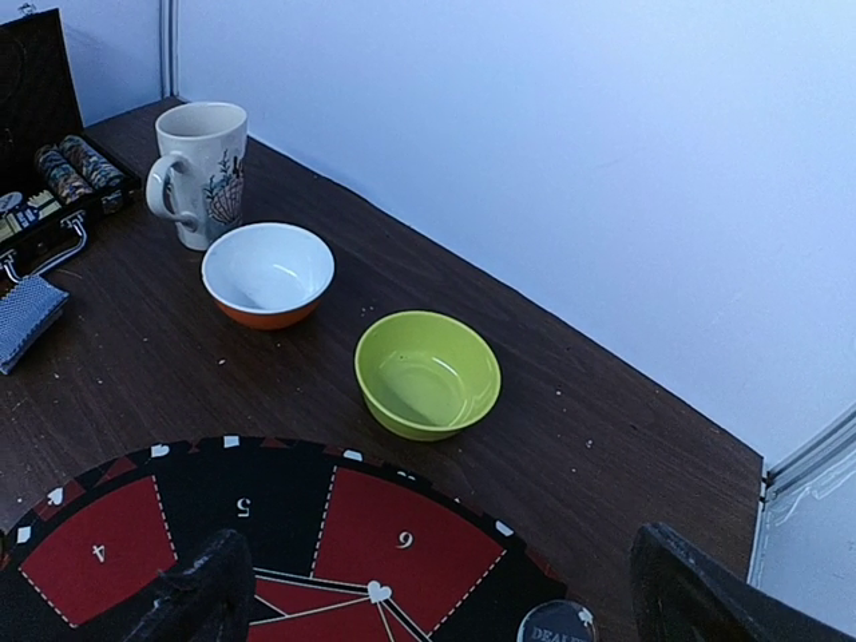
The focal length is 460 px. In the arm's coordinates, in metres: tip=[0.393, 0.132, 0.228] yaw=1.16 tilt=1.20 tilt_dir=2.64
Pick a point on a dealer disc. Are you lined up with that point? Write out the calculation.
Dealer disc: pixel (555, 625)
Where the gripper would land if lowered straight down: (362, 635)
Offset right in the image ≈ 0.133 m
Offset up in the image ≈ 0.006 m
Image right, in the arm's axes = (cos(yaw), sin(yaw)) = (cos(1.16), sin(1.16)) = (0.399, 0.917)
Image up, in the arm's axes = (-sin(yaw), cos(yaw)) = (-0.917, 0.399)
Move = offset right * image right + offset up * image up = 0.133 * (0.399, 0.917) + 0.006 * (-0.917, 0.399) = (0.048, 0.124) m
New position = tip + move = (0.393, 0.132) + (0.048, 0.124) = (0.441, 0.256) m
Length of the move = sqrt(0.048^2 + 0.124^2) = 0.133 m
Lined up (within 0.02 m)? 0.133 >= 0.02, so no
